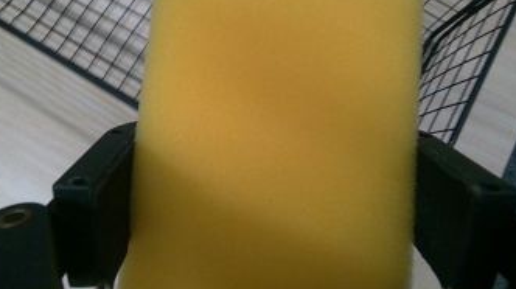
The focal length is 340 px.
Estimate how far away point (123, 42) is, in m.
0.23
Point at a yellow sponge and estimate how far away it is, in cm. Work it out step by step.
Location: (274, 165)
Endpoints: (138, 124), (414, 139)
Span in the image = √((414 - 138)² + (139 - 124)²) = 276 px
True span ≈ 6.7 cm
Distance from the camera = focal length · true span / span in the image = 340 · 6.7 / 276 = 8.3 cm
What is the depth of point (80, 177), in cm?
6.7
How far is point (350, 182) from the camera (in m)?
0.08
